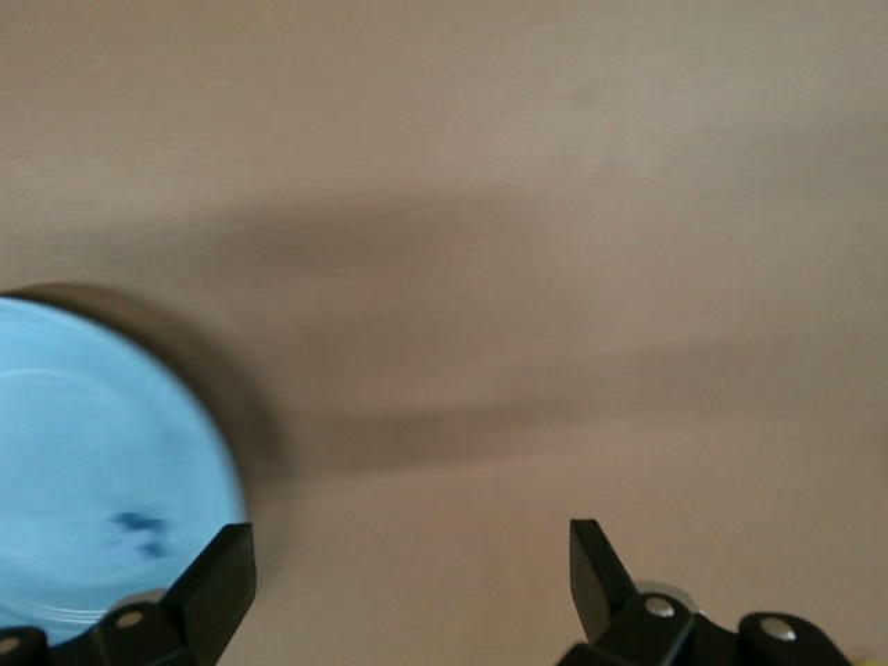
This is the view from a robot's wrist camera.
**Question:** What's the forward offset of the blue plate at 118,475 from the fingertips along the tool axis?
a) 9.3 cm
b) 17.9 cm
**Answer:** a

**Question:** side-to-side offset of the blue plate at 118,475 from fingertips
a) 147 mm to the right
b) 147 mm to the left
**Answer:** b

